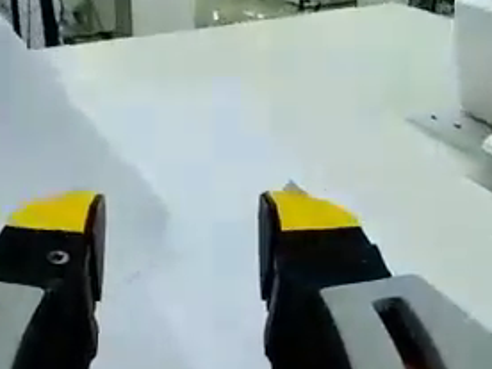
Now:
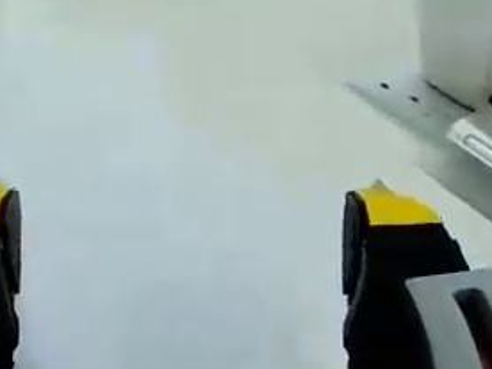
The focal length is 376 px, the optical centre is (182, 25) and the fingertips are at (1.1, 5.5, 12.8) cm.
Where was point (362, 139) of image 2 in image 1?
[415, 159]
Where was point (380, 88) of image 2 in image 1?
[430, 119]
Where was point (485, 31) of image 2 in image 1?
out of view
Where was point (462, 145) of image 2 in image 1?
out of view
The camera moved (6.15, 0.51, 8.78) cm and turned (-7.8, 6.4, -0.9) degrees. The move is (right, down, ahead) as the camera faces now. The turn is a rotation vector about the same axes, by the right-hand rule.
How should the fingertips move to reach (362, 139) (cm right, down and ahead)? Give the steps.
Same point in image 1: (415, 159)
Lens distortion: too large to triangulate
Depth ≈ 24.3 cm
Right of the camera ≈ 13.2 cm
Down from the camera ≈ 8.4 cm
Offset = (right, down, depth) - fingertips = (13.2, 8.4, 24.3) - (1.1, 5.5, 12.8) = (12.1, 2.9, 11.5) cm
Between the fingers? no
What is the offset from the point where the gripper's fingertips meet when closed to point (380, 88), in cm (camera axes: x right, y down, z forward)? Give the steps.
Same point in image 1: (430, 119)
Lens distortion: too large to triangulate
Depth ≈ 30.8 cm
Right of the camera ≈ 18.3 cm
Down from the camera ≈ 5.8 cm
Offset = (right, down, depth) - fingertips = (18.3, 5.8, 30.8) - (1.1, 5.5, 12.8) = (17.2, 0.3, 18.0) cm
Between the fingers? no
